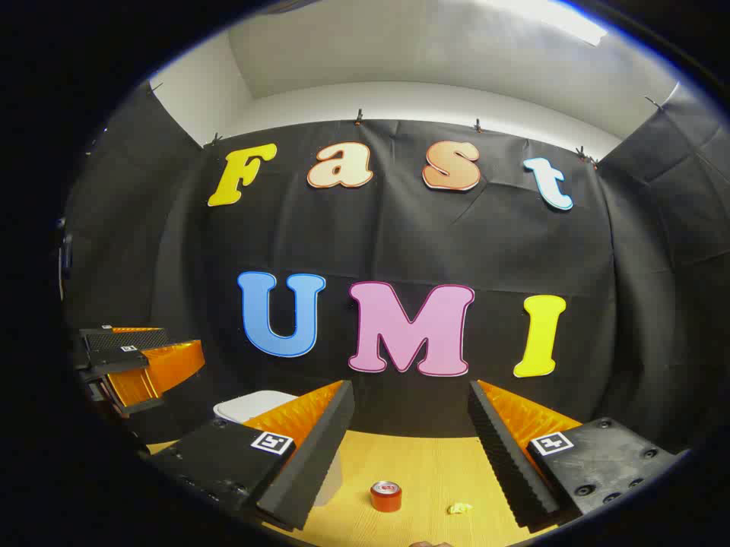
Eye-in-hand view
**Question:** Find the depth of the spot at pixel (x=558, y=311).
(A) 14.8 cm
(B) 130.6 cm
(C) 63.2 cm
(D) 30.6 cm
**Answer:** C

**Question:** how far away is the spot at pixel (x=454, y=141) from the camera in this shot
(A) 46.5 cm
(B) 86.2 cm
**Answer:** B

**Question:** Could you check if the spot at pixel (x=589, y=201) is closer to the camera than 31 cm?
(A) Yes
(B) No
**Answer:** B

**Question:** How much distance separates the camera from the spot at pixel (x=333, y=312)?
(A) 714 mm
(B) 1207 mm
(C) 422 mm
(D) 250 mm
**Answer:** A

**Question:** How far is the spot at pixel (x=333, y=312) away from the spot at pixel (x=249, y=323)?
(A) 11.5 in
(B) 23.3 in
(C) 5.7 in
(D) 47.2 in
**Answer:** A

